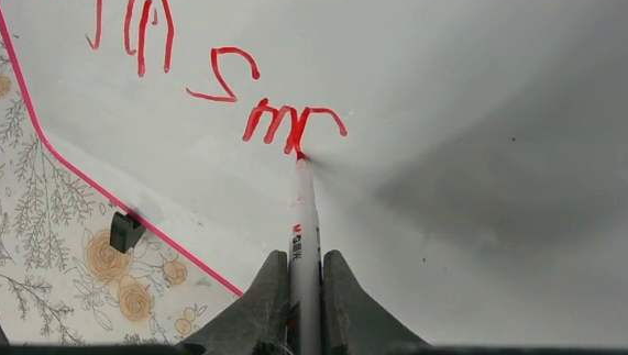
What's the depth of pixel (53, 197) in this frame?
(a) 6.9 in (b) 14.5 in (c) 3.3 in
(b) 14.5 in
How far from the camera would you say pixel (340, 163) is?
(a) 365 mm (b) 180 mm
(b) 180 mm
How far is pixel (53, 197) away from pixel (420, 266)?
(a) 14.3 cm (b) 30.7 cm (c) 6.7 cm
(b) 30.7 cm
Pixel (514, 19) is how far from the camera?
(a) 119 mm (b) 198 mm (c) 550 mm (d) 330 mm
(a) 119 mm
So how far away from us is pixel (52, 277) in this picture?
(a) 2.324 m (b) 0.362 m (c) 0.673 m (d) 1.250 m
(b) 0.362 m
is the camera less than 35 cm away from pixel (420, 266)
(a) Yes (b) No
(a) Yes
